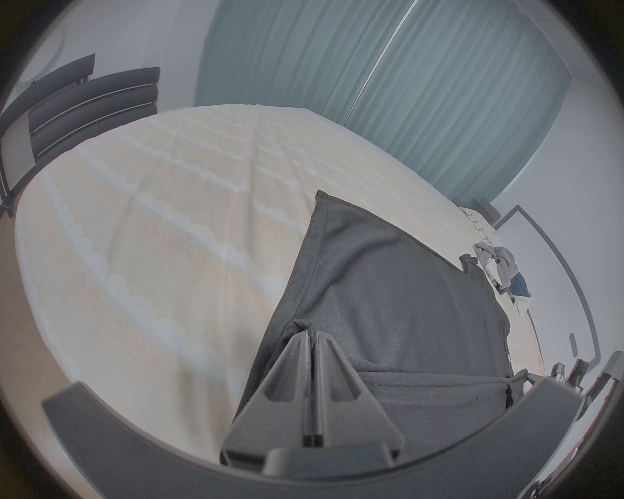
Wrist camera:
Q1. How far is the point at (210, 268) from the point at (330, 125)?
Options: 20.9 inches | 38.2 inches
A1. 38.2 inches

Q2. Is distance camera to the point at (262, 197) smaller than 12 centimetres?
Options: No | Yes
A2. No

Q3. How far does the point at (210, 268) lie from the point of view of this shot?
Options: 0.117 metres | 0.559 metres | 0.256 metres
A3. 0.117 metres

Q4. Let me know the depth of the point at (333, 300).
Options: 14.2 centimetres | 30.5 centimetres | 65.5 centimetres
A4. 14.2 centimetres

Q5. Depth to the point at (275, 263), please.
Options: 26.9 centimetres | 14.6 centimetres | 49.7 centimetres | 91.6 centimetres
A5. 14.6 centimetres

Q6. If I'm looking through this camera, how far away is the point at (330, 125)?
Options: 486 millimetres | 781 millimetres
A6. 781 millimetres

